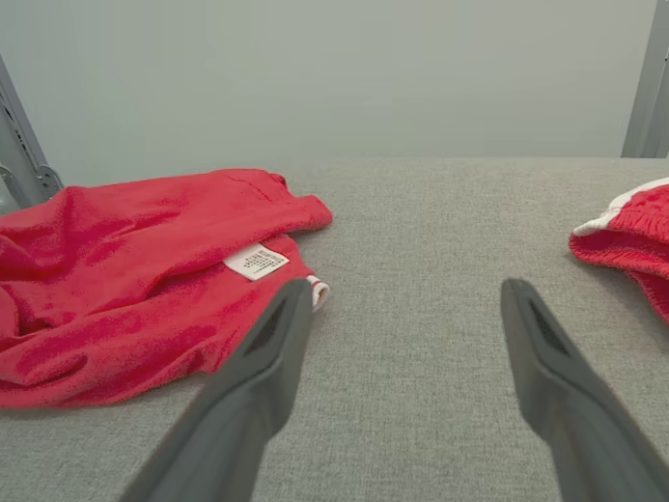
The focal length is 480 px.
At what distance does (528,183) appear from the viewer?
37.1 cm

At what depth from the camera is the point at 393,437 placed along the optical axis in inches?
7.74

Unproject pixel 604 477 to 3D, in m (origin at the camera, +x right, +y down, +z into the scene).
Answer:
(0.037, 0.032, 0.060)

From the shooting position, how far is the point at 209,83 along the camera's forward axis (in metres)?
0.754

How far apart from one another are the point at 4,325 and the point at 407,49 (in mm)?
606

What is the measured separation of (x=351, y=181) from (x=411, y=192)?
0.060 m

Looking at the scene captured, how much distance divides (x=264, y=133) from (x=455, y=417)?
66.1cm

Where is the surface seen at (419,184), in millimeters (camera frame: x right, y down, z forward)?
(71, -55, 390)

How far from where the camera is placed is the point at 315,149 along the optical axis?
2.563 feet

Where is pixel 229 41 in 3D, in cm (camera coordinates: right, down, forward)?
(-15.0, -30.4, 71.5)

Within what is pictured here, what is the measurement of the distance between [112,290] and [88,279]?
0.104ft

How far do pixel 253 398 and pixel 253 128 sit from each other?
2.455 feet

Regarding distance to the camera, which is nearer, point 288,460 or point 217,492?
point 217,492

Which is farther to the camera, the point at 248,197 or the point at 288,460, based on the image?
the point at 248,197

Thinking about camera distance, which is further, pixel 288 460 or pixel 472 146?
pixel 472 146

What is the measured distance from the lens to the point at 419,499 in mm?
174

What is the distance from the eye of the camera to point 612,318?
0.755ft

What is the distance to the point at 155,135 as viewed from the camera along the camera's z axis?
81.8 centimetres

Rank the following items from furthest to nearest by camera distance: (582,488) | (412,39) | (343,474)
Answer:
1. (412,39)
2. (343,474)
3. (582,488)

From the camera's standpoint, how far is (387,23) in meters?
0.663

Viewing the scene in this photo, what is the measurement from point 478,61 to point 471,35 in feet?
0.120

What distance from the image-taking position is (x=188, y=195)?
1.178 ft

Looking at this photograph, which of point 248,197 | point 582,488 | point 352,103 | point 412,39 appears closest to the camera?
point 582,488
